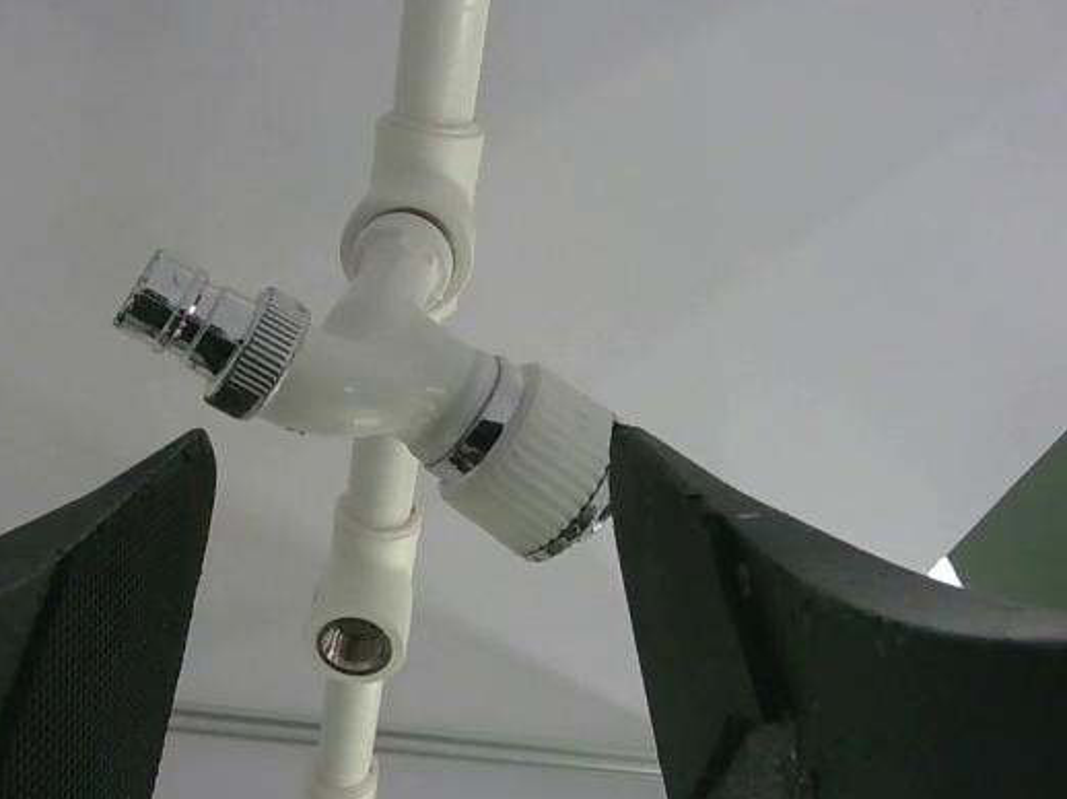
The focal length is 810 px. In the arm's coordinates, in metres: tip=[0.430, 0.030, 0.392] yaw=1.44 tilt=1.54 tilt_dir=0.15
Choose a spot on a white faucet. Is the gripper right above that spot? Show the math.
White faucet: pixel (371, 367)
Spot straight below the gripper: (344, 447)
Gap right in the picture ≈ 0.010 m
Gap up in the picture ≈ -0.011 m (measured parallel to the ground, though from here the point appears above the landing spot)
Picture right, in the arm's axes = (cos(yaw), sin(yaw)) = (cos(1.44), sin(1.44)) = (0.130, 0.991)
Picture up, in the arm's axes = (-sin(yaw), cos(yaw)) = (-0.991, 0.130)
Move = gap right × picture right + gap up × picture up = 0.010 × (0.130, 0.991) + (-0.011) × (-0.991, 0.130) = (0.012, 0.008) m
Goal = tip + move = (0.430, 0.030) + (0.012, 0.008) = (0.442, 0.038) m
Distance to move = √(0.012² + 0.008²) = 0.014 m
Lined up (within 0.02 m)? 0.014 < 0.02, so yes
